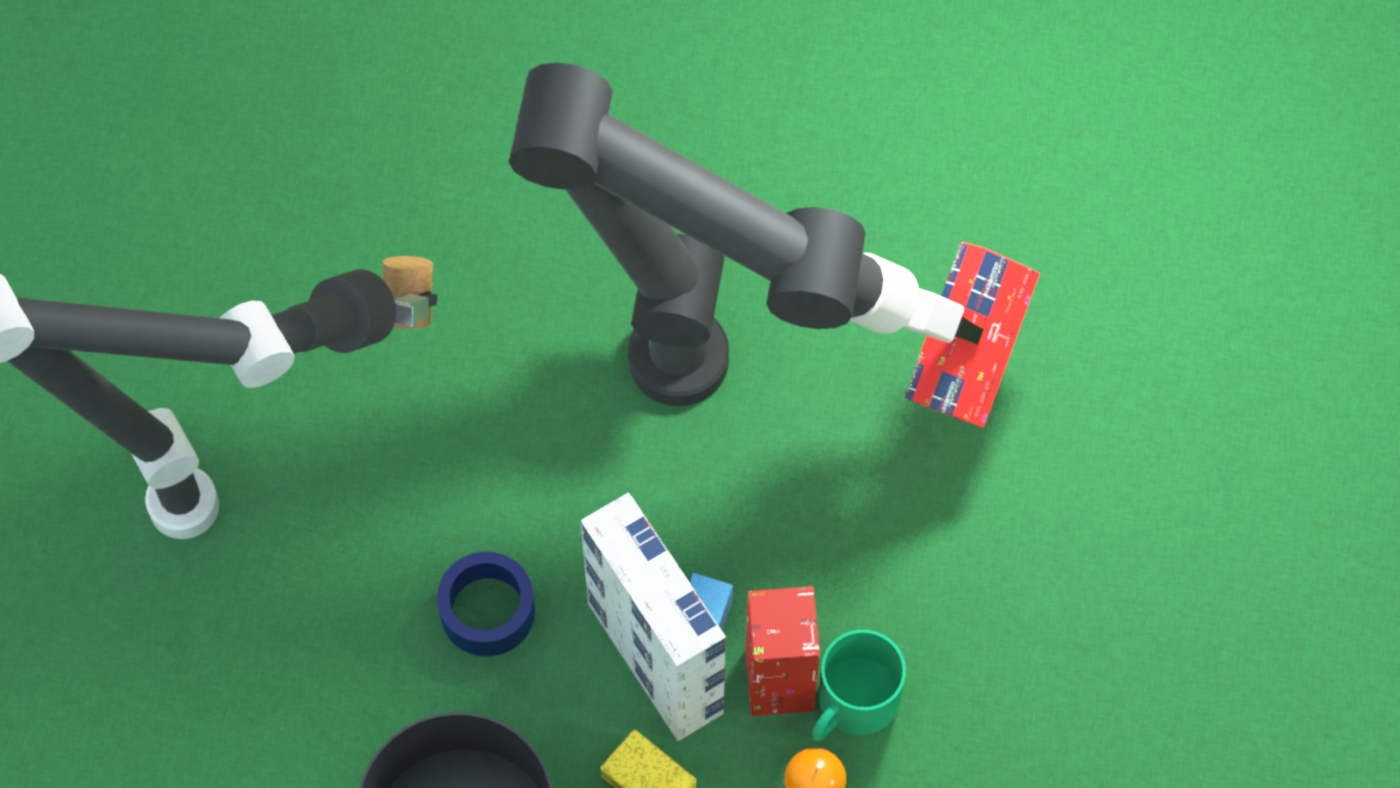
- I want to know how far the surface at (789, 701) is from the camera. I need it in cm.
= 331
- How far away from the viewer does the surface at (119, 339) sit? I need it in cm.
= 295
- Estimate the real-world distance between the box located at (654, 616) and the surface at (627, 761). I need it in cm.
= 23
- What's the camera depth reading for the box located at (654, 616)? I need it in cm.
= 313
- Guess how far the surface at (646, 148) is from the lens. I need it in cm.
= 304
